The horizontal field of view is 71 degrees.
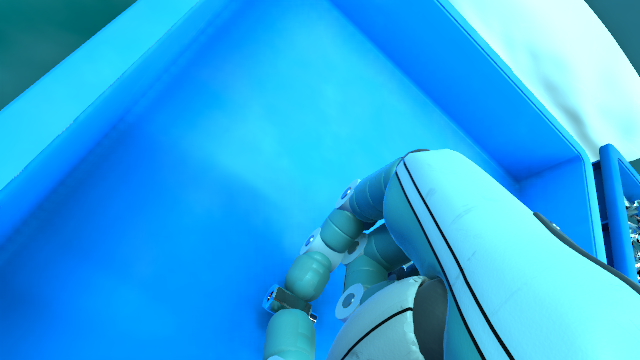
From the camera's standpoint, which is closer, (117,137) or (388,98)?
(117,137)

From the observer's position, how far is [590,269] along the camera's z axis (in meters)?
0.08

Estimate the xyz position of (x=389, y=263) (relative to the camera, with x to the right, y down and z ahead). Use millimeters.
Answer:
(26, 32, 170)

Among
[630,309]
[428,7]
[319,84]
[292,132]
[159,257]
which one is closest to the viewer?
[630,309]

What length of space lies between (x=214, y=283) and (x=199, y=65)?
0.350 feet

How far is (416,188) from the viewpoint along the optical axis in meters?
0.12

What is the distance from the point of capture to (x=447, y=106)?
1.126 feet

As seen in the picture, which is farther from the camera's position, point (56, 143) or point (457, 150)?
point (457, 150)

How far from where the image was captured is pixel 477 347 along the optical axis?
7.8 centimetres

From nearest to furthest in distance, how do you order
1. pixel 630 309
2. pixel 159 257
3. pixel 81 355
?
pixel 630 309 < pixel 81 355 < pixel 159 257

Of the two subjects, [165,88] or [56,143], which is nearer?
[56,143]

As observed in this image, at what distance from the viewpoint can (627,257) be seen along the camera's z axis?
312 millimetres

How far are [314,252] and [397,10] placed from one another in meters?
0.19

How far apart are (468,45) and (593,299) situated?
0.26 m

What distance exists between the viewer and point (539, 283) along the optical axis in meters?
0.08

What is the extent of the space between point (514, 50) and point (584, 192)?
0.18 metres

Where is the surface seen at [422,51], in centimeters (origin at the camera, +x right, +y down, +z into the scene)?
(7.2, -9.1, 31.7)

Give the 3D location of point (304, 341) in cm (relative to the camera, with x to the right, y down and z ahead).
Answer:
(-0.5, 5.7, 15.7)

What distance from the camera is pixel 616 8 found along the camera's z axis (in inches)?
16.52

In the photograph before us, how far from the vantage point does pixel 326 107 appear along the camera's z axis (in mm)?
266

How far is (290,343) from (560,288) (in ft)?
0.33

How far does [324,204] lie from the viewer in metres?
0.23

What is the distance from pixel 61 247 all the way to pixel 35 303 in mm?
19
